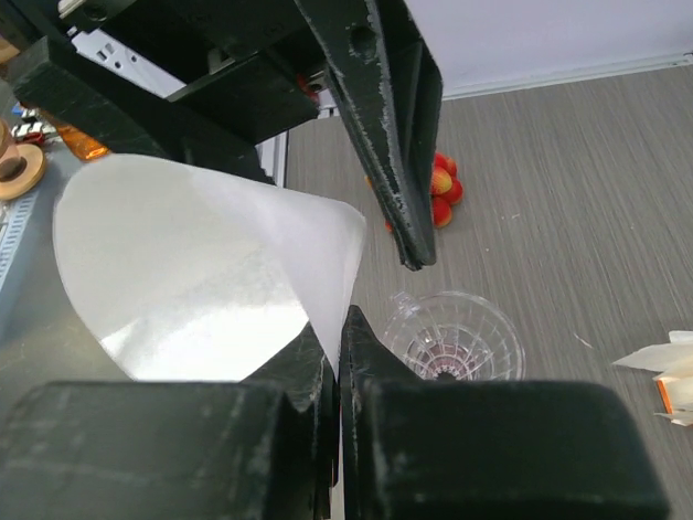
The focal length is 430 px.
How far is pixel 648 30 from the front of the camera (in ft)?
2.294

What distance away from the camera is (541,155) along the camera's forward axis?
0.636m

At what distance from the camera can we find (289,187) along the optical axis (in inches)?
27.10

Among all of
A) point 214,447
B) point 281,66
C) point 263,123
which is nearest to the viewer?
point 214,447

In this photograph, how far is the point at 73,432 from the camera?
0.104 feet

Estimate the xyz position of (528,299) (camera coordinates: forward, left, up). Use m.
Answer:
(0.537, -0.227, -0.050)

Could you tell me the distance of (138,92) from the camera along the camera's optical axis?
0.146 metres

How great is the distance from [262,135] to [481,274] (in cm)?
42.9

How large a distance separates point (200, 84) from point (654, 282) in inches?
22.34

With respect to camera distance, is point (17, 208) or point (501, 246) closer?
point (501, 246)

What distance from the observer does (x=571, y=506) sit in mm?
29

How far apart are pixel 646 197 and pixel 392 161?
587mm

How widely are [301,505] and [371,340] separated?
1.88 inches

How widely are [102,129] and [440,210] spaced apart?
19.18 inches

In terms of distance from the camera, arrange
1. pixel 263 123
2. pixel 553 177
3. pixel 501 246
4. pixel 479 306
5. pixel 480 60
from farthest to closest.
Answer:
pixel 480 60 → pixel 553 177 → pixel 501 246 → pixel 479 306 → pixel 263 123

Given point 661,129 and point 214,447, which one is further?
point 661,129

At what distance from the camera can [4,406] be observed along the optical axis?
1.937 feet

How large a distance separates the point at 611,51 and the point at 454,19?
28.7cm

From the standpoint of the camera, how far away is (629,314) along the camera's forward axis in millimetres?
508

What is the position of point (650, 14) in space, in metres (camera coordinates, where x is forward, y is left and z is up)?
(0.677, -0.481, 0.388)

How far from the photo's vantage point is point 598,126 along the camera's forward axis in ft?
2.110

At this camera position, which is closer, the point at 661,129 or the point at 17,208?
the point at 661,129

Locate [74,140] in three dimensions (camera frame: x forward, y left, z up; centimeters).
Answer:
(75.4, 47.9, 21.0)
